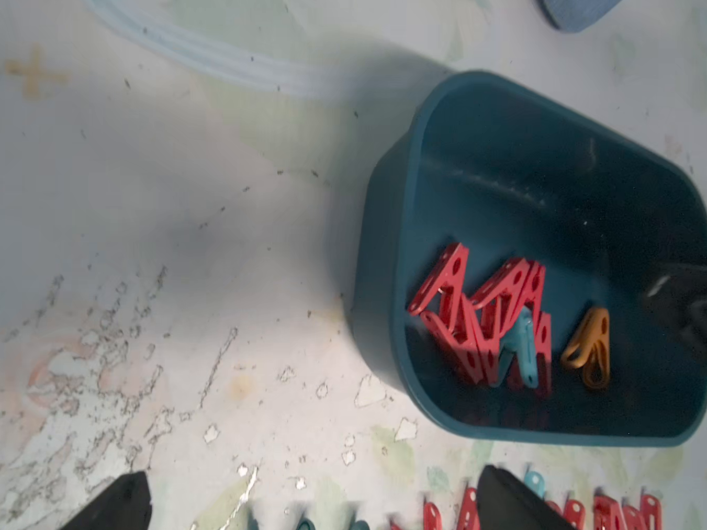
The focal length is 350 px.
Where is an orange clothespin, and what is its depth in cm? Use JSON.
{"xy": [586, 353], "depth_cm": 25.5}
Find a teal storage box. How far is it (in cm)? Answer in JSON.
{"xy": [503, 175], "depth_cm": 24.8}
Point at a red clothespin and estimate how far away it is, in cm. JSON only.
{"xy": [611, 528], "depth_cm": 27.1}
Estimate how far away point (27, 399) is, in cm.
15.6
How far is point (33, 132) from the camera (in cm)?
16.2
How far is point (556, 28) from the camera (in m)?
0.29
